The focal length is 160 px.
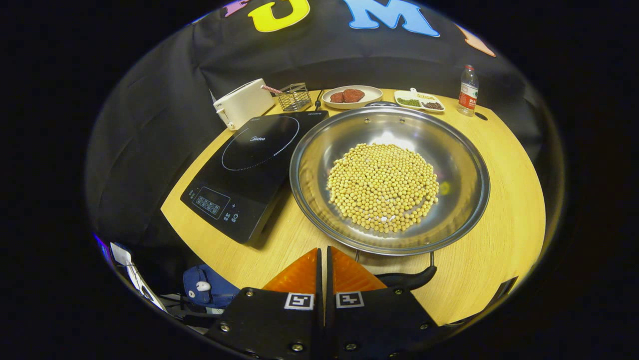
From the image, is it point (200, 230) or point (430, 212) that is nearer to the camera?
point (430, 212)

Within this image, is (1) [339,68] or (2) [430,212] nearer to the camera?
(2) [430,212]

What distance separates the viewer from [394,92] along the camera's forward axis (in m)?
0.482

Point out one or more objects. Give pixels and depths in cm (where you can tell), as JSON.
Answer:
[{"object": "divided dish", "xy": [419, 101], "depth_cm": 38.5}, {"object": "toaster", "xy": [243, 102], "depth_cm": 43.7}, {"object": "wire basket", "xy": [293, 96]}, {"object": "bottle", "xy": [467, 90]}, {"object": "wooden table", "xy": [504, 225]}, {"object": "pot", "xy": [389, 177], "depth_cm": 23.0}]

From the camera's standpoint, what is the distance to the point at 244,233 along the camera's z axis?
19.2cm

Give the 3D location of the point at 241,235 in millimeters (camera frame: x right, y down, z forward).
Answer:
(-107, 80, 191)

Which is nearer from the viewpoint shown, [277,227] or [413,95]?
[277,227]

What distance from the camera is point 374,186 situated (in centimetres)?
22.8

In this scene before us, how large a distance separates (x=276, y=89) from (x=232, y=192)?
0.723m

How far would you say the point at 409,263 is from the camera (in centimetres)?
16.1

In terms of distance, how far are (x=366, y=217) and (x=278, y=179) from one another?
144mm

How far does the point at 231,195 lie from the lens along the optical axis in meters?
0.239

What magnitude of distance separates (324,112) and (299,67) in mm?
458

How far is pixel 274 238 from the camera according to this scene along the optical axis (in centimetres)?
23.0

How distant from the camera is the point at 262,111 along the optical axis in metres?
0.536

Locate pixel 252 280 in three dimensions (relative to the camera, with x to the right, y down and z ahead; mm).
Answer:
(-104, 167, 186)

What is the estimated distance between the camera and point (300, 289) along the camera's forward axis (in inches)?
2.97

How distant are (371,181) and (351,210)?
0.061 metres
